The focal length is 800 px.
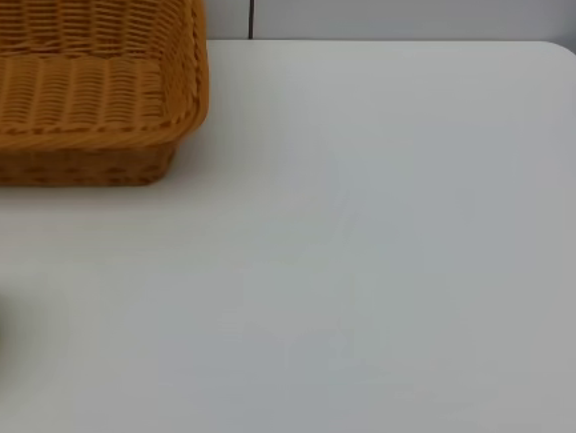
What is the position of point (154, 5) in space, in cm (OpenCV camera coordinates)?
(-10.3, -16.2, 62.5)

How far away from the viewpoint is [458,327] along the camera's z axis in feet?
1.582

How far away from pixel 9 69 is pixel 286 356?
0.338 m

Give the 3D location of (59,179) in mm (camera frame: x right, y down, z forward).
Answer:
(-153, -25, 531)

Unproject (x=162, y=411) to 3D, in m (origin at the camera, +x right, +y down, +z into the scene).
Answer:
(-0.067, 0.105, 0.426)

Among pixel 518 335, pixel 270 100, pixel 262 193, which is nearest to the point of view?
pixel 518 335

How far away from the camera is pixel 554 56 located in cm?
69.9

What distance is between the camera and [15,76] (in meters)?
0.621

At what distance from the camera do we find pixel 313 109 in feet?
2.058

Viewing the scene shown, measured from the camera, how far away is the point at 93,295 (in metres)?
0.480

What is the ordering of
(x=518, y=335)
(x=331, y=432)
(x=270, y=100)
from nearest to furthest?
1. (x=331, y=432)
2. (x=518, y=335)
3. (x=270, y=100)

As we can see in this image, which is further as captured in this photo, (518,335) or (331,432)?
(518,335)

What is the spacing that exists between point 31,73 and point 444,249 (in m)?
0.344

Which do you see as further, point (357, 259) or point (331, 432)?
point (357, 259)

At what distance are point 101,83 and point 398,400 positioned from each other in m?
0.340

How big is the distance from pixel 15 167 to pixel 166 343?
0.157 m

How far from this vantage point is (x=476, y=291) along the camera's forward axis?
503 mm

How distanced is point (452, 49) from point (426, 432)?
14.81 inches

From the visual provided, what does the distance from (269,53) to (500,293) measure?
0.961 feet

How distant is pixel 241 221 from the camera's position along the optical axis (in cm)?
53.4

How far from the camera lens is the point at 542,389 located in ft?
1.491

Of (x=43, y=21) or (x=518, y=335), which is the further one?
(x=43, y=21)

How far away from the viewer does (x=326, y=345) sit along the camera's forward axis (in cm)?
46.5
